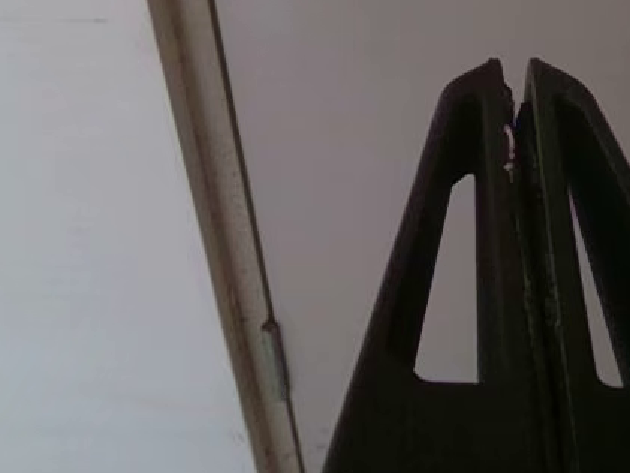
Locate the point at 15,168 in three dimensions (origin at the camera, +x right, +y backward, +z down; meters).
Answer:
(-0.223, -0.773, -0.054)

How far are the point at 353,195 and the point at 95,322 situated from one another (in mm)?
271

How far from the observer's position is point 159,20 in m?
0.666

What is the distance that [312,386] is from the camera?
0.964 metres

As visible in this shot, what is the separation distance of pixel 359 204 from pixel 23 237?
0.275m

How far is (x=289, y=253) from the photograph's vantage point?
839 millimetres

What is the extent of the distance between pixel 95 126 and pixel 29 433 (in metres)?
0.432

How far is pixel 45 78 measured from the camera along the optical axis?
70.6cm

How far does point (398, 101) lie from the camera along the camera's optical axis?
2.310 feet

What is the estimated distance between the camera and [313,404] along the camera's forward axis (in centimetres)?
98.3

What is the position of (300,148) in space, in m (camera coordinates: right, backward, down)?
(-0.008, -0.754, -0.068)

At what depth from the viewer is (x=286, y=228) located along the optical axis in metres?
0.818

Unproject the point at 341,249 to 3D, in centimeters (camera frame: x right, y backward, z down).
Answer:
(2.6, -82.5, 0.9)

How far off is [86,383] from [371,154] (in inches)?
15.33

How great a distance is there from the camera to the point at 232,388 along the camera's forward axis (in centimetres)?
93.2

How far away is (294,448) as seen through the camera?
41.09 inches
